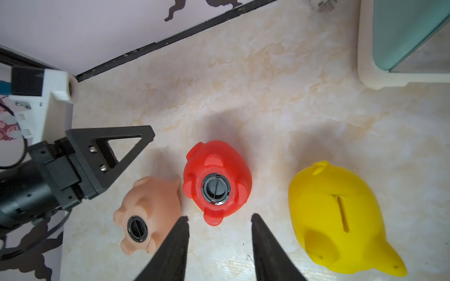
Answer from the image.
Q1. Which way does the yellow piggy bank @ 336,218 need to move, left or right, to be horizontally centred in the photo?
A1. left

Q2. Relative to the yellow piggy bank @ 336,218, is the peach-pink piggy bank @ 147,215 farther from or closer to the camera?
A2. farther

Q3. For the peach-pink piggy bank @ 147,215, the stationary target, which direction must the yellow piggy bank @ 336,218 be moved horizontally in the image?
A3. left

